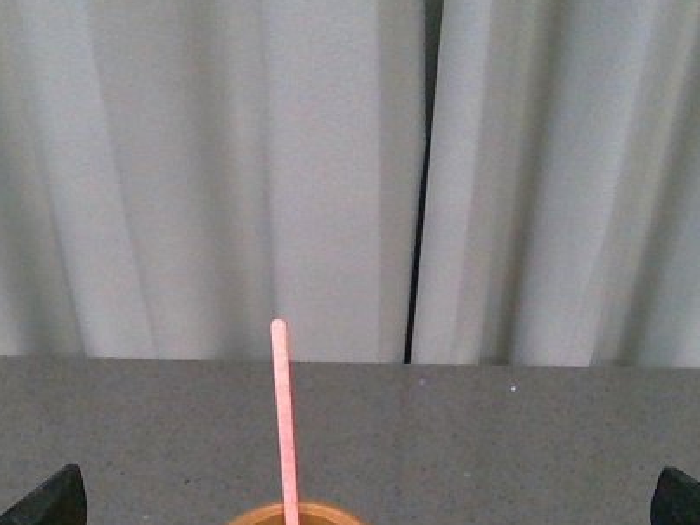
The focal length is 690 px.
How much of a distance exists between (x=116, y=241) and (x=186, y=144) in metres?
0.11

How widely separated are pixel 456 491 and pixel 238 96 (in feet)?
1.19

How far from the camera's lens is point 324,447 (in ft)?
1.78

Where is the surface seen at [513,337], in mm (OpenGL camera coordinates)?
(161, -74, -691)

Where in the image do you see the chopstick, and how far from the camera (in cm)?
(288, 479), 30.0 cm

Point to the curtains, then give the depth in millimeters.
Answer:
(427, 132), 592 millimeters

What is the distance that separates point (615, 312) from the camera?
0.68m

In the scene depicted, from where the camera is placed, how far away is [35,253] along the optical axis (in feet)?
2.17

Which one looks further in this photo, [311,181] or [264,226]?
[264,226]

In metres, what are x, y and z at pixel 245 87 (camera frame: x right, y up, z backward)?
(-0.087, 0.144, -0.582)

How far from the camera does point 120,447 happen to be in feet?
1.76

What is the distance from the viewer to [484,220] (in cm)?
60.7

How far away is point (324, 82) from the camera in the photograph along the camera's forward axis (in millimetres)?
545

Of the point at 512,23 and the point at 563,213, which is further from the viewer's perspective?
the point at 563,213

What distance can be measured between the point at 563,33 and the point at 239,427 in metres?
0.41

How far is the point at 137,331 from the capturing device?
0.66m

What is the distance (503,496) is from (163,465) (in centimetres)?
25.9

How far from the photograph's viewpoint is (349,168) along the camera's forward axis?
574 millimetres

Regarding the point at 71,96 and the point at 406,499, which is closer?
the point at 406,499
